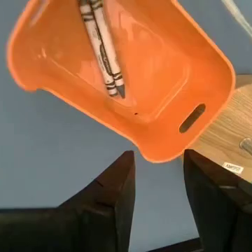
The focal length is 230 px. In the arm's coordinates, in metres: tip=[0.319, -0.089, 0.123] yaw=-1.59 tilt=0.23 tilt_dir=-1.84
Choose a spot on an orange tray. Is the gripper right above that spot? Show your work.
Orange tray: pixel (122, 77)
Going straight down, the gripper lands at: (120, 94)
Offset right in the image ≈ 0.003 m
Offset up in the image ≈ 0.016 m
Image right, in the arm's axes = (cos(yaw), sin(yaw)) = (cos(-1.59), sin(-1.59)) = (-0.019, -1.000)
Image up, in the arm's axes = (-sin(yaw), cos(yaw)) = (1.000, -0.019)
Move = offset right × image right + offset up × image up = 0.003 × (-0.019, -1.000) + 0.016 × (1.000, -0.019) = (0.016, -0.003) m
New position = tip + move = (0.319, -0.089) + (0.016, -0.003) = (0.335, -0.092) m
Distance to move = √(0.016² + (-0.003)²) = 0.016 m
Lined up (within 0.02 m)? 0.016 < 0.02, so yes
